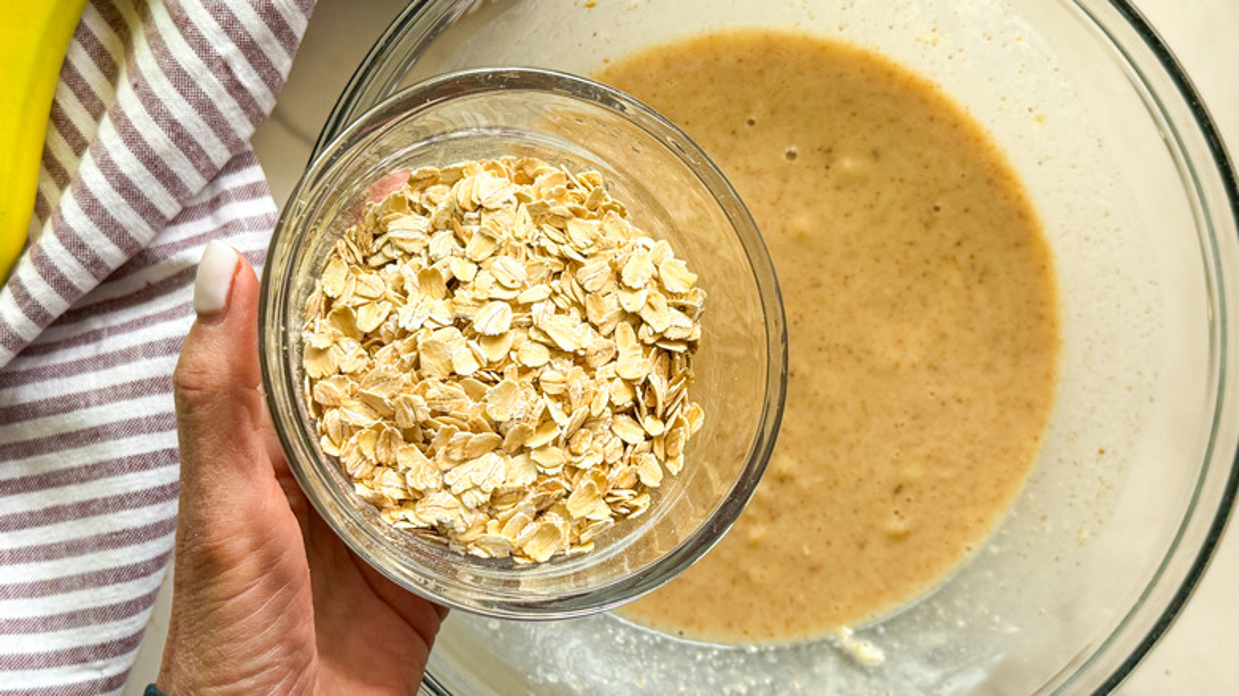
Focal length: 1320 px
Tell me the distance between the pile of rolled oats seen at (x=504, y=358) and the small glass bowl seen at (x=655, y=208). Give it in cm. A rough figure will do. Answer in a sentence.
I get 6 centimeters.
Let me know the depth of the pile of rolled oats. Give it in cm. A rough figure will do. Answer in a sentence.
I'd say 28 centimeters.
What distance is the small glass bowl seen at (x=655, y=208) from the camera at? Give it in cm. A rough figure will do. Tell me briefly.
Around 32 centimeters.
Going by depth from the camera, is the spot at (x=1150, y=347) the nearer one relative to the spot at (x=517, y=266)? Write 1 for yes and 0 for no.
0
